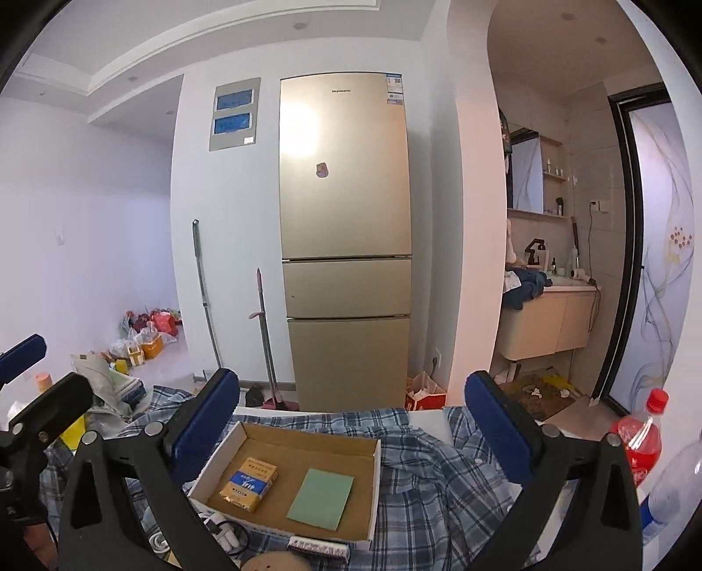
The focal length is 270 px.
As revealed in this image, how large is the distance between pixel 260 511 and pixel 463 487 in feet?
0.902

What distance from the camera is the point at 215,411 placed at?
82 mm

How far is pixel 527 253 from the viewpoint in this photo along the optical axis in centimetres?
151.9

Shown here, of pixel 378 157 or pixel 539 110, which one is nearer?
pixel 378 157

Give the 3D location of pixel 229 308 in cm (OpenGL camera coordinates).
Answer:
(-80.0, -10.4, -166.3)

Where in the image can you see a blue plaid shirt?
(439, 475)

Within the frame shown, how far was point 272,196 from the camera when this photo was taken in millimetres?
1498

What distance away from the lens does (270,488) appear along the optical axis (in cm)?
30.8

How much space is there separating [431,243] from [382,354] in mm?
796

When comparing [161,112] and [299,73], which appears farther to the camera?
[161,112]

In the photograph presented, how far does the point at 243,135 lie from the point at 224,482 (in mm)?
1743

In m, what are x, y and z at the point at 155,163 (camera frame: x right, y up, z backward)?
(-2.501, 1.669, -2.510)

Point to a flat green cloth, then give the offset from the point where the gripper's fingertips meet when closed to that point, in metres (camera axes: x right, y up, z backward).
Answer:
(320, 493), offset (-0.042, -0.245, -0.173)

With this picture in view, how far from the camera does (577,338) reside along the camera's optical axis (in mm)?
1247

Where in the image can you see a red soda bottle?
(641, 435)

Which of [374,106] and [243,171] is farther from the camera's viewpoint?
[243,171]

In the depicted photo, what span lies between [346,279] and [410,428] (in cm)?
72.3

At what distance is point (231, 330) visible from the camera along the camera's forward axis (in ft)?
5.585

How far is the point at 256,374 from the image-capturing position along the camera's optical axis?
5.861 feet

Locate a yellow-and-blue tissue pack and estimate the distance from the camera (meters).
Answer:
(249, 483), 0.294 meters

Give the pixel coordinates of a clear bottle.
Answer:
(671, 488)

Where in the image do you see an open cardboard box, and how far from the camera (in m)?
(376, 483), 0.288 m

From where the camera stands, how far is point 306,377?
119.9 centimetres
